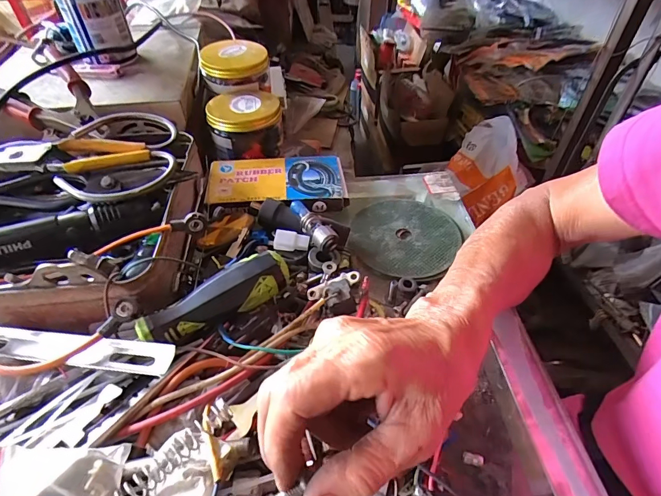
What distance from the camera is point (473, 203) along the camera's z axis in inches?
46.24

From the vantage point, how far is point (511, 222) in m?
0.317

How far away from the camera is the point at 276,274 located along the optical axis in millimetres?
283

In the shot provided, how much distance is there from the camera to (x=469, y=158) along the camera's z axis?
47.07 inches

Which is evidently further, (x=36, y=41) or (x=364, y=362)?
(x=36, y=41)

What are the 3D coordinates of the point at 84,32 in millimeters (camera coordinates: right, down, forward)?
(-292, -256, 470)

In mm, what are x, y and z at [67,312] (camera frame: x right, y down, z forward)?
(-187, 46, 282)

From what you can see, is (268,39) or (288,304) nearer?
(288,304)

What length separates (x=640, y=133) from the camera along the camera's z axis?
0.250 m

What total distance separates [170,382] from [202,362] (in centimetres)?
2.2

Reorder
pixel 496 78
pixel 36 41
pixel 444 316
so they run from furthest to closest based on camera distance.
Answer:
pixel 496 78 > pixel 36 41 > pixel 444 316

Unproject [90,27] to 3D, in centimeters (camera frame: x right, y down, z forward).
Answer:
(-28.1, -25.9, 46.3)

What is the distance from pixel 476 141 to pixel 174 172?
1.069m

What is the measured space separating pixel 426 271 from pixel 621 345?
0.833 m

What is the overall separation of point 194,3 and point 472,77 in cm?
100.9

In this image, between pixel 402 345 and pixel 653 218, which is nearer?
pixel 402 345

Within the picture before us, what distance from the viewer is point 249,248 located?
0.341 metres

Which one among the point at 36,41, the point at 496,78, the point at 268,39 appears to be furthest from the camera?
the point at 496,78

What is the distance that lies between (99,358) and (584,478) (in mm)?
313

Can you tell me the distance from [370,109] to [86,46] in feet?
6.898

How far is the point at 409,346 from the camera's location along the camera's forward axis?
0.615 ft

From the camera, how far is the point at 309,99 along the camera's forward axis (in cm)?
77.3

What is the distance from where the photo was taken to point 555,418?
0.876ft
